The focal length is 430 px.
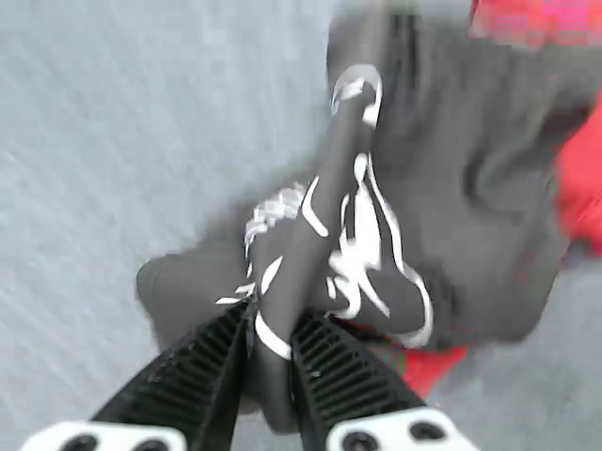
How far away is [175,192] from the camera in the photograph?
0.879 feet

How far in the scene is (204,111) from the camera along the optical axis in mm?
267

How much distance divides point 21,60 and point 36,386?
205 mm

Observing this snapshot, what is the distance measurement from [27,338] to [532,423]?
1.036 feet

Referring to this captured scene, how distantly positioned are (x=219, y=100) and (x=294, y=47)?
5.6 cm

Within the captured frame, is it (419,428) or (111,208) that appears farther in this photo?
(111,208)

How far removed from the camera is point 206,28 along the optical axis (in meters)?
0.27

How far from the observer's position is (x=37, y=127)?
0.27 m

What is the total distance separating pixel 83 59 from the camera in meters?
0.27

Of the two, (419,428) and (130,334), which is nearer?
(419,428)

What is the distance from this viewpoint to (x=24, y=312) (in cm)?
27.0

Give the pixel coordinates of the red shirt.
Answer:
[582, 160]

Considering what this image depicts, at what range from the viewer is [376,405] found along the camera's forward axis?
0.09 m

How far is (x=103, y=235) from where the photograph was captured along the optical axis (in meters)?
0.27

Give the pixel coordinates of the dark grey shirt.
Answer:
(423,188)

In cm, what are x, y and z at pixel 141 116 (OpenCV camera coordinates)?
(-9.3, -6.6, 26.8)

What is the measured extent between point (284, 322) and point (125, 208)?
0.19 m

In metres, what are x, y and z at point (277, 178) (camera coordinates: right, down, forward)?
(-0.008, -0.027, 0.265)
